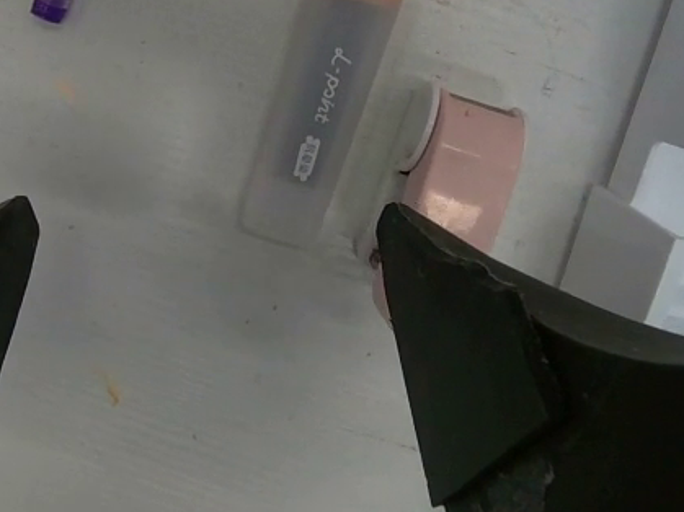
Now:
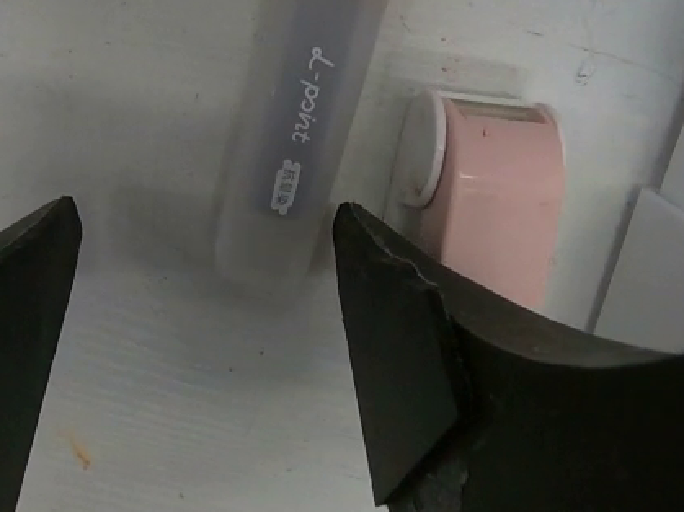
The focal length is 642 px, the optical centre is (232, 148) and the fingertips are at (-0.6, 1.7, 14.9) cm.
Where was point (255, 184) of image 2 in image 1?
[282, 156]
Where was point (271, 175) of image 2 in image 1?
[296, 148]
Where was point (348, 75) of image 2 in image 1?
[362, 72]
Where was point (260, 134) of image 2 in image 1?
[289, 116]
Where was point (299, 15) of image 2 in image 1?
[327, 24]
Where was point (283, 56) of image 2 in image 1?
[312, 55]
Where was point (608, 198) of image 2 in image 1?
[567, 192]
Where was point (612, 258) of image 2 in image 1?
[570, 241]
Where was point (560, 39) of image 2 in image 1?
[530, 59]
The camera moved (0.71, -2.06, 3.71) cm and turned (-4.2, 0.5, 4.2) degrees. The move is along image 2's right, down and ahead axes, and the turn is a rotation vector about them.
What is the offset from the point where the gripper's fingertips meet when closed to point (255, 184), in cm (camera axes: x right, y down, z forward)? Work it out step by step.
Same point in image 1: (282, 156)
Lens distortion: small
With the camera's turn undone = (282, 156) rotated by (4.2, -0.5, -4.2) degrees = (275, 105)
Parallax in y = 105 − 184 = -79 px
Pixels from centre = 105 − 148 = -43 px
Depth = (focal length × move down − pixels from centre × move ahead) ÷ parallax = (642 × (-2.06) − (-43) × 3.71) ÷ (-79) = (-1322.52 − (-159.53)) ÷ (-79) = -1162.99 ÷ (-79) = 14.7 cm
Right of the camera = (x − centre x) × depth ÷ focal length = (255 − 232) × 14.7 ÷ 642 = 0.5 cm
Down from the camera = (y − centre y) × depth ÷ focal length = (184 − 148) × 14.7 ÷ 642 = 0.8 cm
From the fingertips = (right, down, depth) − fingertips = (0.5, 0.8, 14.7) − (-0.6, 1.7, 14.9) = (1.1, -0.9, -0.2) cm
Between the fingers? yes
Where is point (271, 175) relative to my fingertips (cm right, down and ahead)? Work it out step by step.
Same point in image 1: (296, 148)
Lens distortion: small
With the camera's turn undone = (296, 148) rotated by (4.2, -0.5, -4.2) degrees = (289, 96)
Parallax in y = 96 − 175 = -79 px
Pixels from centre = 96 − 148 = -52 px
Depth = (focal length × move down − pixels from centre × move ahead) ÷ parallax = (642 × (-2.06) − (-52) × 3.71) ÷ (-79) = (-1322.52 − (-192.92)) ÷ (-79) = -1129.6 ÷ (-79) = 14.3 cm
Right of the camera = (x − centre x) × depth ÷ focal length = (271 − 232) × 14.3 ÷ 642 = 0.9 cm
Down from the camera = (y − centre y) × depth ÷ focal length = (175 − 148) × 14.3 ÷ 642 = 0.6 cm
From the fingertips = (right, down, depth) − fingertips = (0.9, 0.6, 14.3) − (-0.6, 1.7, 14.9) = (1.5, -1.1, -0.6) cm
Between the fingers? maybe
